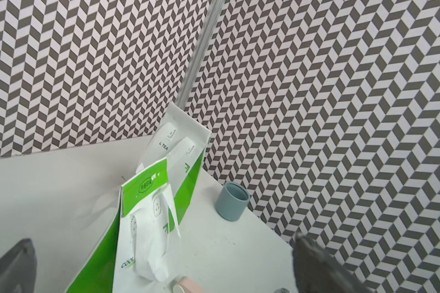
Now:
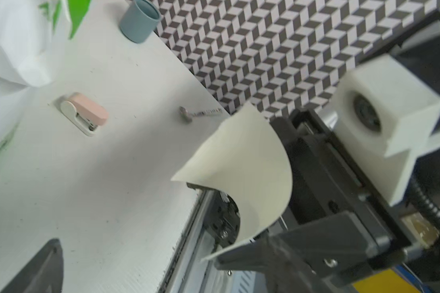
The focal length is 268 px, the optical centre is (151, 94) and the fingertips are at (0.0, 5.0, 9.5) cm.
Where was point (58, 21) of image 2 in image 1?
[172, 230]
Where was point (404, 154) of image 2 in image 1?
out of view
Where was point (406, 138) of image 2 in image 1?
out of view
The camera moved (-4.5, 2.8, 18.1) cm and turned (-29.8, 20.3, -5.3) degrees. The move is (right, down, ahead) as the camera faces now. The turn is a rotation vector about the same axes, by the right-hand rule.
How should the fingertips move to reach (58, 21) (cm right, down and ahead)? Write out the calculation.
Match in image 1: (172, 230)
Lens distortion: small, but non-square pixels can throw off triangulation
Estimated depth ≈ 23.2 cm
Right of the camera ≈ -8.1 cm
Down from the camera ≈ -6.0 cm
Offset = (right, down, depth) - fingertips = (-8.1, -6.0, 23.2) - (0.0, 5.0, 9.5) = (-8.1, -11.0, 13.7) cm
Between the fingers? no
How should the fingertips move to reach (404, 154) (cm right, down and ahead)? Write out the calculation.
Match in image 1: out of view, so can't triangulate
Estimated depth ≈ 12.4 cm
Right of the camera ≈ 11.7 cm
Down from the camera ≈ 2.5 cm
Offset = (right, down, depth) - fingertips = (11.7, 2.5, 12.4) - (0.0, 5.0, 9.5) = (11.7, -2.5, 2.9) cm
Between the fingers? no
